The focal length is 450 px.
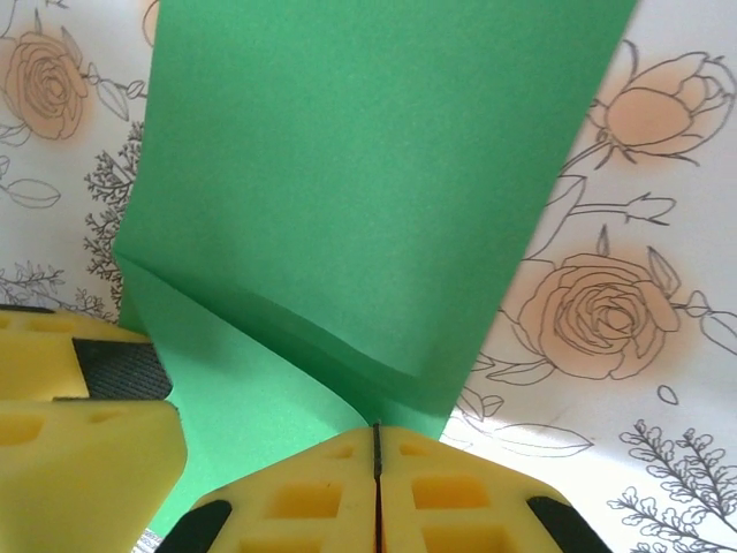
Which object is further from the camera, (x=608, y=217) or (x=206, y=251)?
(x=206, y=251)

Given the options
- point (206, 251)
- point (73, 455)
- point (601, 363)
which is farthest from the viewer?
point (206, 251)

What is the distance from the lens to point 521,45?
0.081 metres

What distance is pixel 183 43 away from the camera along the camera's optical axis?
0.336ft

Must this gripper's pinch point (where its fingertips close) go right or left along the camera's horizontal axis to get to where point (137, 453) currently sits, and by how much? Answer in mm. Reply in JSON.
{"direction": "left", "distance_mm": 44}

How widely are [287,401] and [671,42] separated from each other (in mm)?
109

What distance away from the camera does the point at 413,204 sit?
0.095 metres

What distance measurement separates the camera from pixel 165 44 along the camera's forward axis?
0.342 ft

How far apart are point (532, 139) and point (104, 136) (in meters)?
0.106

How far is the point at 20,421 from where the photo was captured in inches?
2.92

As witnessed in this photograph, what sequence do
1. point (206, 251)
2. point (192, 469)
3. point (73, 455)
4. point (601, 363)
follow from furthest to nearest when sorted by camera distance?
1. point (192, 469)
2. point (206, 251)
3. point (601, 363)
4. point (73, 455)

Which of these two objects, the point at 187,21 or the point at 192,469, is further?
the point at 192,469

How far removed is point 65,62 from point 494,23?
0.352 feet

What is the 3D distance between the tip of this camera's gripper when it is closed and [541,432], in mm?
37

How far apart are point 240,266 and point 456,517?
3.03 inches

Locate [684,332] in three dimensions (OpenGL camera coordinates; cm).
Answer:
(6.0, -1.1, -8.5)

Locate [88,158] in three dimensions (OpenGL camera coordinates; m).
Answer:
(-0.076, 0.032, -0.120)

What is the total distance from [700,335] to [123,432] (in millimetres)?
108

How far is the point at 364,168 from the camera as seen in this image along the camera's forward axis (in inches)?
3.80

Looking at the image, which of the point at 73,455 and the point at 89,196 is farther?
the point at 89,196

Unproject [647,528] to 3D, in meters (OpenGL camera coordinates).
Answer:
(0.060, -0.055, -0.096)

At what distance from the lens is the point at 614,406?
9.2 centimetres

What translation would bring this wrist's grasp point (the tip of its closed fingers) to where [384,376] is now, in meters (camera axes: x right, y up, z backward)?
(0.002, 0.012, -0.013)

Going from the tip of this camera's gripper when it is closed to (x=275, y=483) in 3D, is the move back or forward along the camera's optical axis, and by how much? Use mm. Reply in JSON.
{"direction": "back", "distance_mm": 26}

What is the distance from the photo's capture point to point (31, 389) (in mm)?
107

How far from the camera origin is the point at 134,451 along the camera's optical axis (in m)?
0.081

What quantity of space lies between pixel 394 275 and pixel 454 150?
0.096 feet
